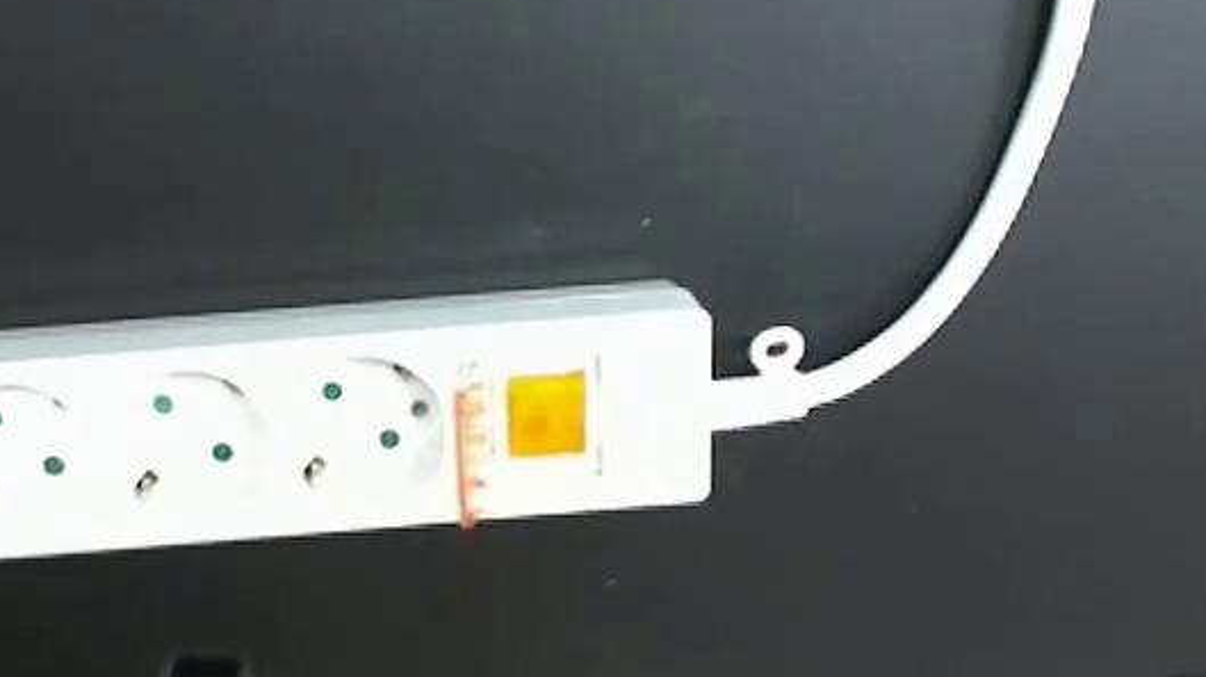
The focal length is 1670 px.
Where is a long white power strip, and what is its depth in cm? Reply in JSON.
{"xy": [509, 402], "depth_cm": 40.6}
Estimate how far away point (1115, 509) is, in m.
0.47
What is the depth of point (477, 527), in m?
0.45
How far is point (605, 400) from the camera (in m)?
0.41
